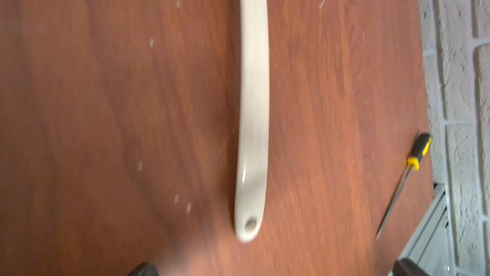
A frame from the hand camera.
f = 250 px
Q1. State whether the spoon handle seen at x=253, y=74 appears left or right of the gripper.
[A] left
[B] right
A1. [A]

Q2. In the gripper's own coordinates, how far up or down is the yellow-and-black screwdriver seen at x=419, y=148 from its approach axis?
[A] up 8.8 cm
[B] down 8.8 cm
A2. [B]

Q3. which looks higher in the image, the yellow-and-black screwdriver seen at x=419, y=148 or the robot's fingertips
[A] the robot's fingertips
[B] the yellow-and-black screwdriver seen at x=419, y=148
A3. [B]

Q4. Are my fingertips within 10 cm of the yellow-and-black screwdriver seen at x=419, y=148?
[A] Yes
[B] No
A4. [B]

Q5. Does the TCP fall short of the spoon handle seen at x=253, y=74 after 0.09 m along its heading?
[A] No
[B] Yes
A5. [A]

